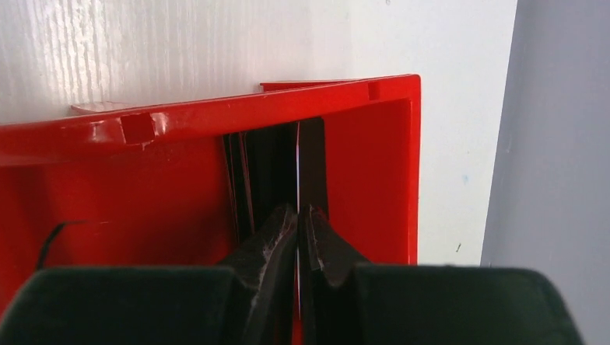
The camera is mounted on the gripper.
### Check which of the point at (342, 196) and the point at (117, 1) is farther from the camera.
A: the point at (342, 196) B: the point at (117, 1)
A

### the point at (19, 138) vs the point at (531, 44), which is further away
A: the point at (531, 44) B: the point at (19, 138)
A

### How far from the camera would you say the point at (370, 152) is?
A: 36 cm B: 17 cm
B

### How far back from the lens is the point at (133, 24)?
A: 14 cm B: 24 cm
A

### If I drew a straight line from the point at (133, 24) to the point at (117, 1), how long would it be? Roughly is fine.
1 cm

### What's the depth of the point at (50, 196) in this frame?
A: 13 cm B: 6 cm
A

